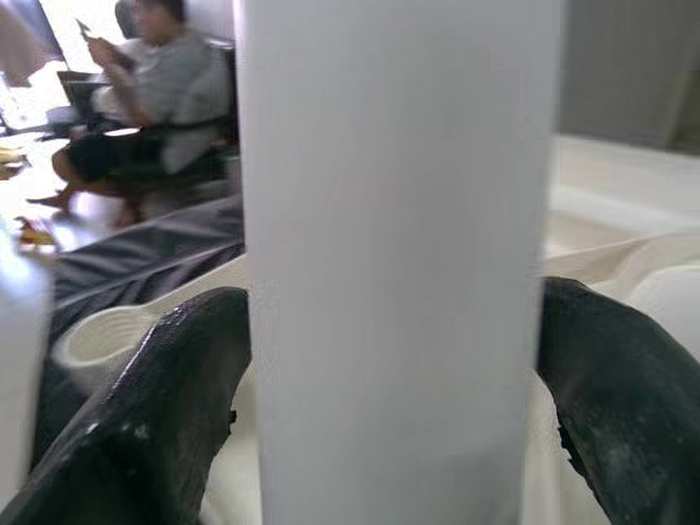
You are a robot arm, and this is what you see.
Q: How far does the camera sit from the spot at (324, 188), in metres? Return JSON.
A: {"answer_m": 0.060}
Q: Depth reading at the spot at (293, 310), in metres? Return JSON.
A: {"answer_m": 0.065}
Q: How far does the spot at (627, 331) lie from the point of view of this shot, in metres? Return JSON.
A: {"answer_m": 0.068}
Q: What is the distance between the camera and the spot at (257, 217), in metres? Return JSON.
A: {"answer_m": 0.064}
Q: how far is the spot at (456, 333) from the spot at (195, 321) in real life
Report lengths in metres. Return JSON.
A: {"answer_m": 0.043}
